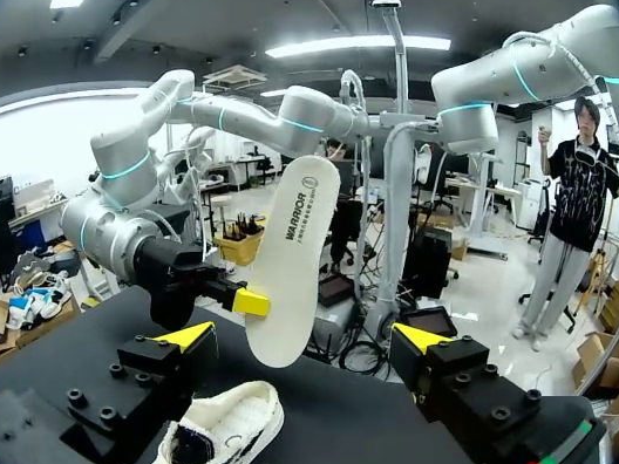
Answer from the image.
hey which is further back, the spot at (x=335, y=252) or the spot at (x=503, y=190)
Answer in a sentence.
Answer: The spot at (x=503, y=190) is the more distant one.
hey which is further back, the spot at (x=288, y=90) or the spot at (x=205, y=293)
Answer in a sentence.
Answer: The spot at (x=288, y=90) is the more distant one.
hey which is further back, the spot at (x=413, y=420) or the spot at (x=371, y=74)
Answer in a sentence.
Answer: The spot at (x=371, y=74) is the more distant one.
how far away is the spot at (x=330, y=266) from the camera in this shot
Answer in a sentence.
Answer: It's about 2.21m away.
